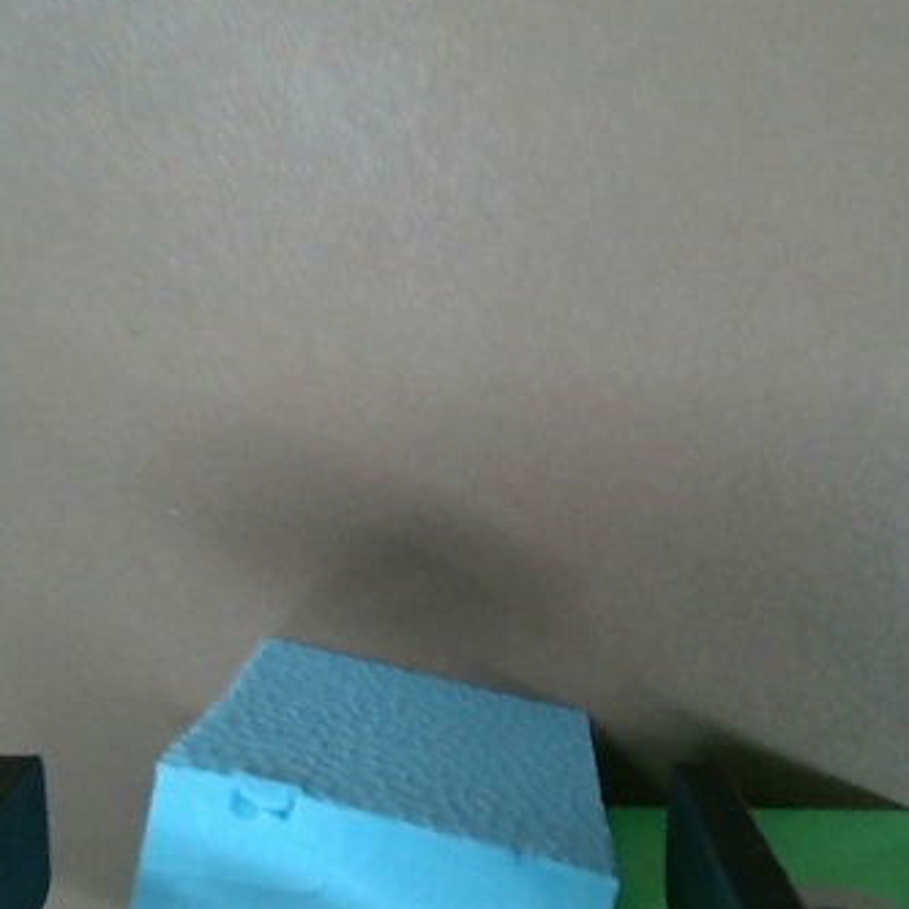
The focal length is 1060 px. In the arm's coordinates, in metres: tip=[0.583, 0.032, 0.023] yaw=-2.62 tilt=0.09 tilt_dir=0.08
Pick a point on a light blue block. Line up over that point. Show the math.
Light blue block: at (364, 883)
Spot straight below the gripper: (357, 829)
Error right in the image ≈ 0.006 m
Error up in the image ≈ 0.009 m, after correcting for the viewing angle (in raw pixels, the point is below the landing spot)
Image right, in the arm's axes = (cos(yaw), sin(yaw)) = (cos(-2.62), sin(-2.62)) = (-0.867, -0.498)
Image up, in the arm's axes = (-sin(yaw), cos(yaw)) = (0.498, -0.867)
Move = error right × image right + error up × image up = 0.006 × (-0.867, -0.498) + 0.009 × (0.498, -0.867) = (-0.001, -0.011) m
Goal = tip + move = (0.583, 0.032) + (-0.001, -0.011) = (0.582, 0.021) m
Length of the move = √((-0.001)² + (-0.011)²) = 0.011 m
Lined up to begin with (within 0.02 m)? 0.011 < 0.02, so yes
